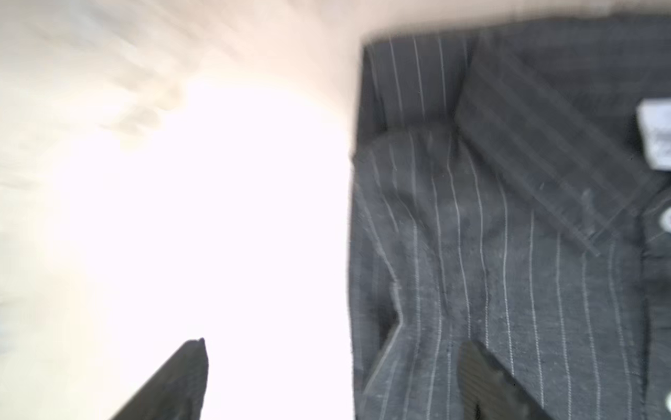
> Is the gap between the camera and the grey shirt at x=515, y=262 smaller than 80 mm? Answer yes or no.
No.
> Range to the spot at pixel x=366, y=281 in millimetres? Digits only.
215
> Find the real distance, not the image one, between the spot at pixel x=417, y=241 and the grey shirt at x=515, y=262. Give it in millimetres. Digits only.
50
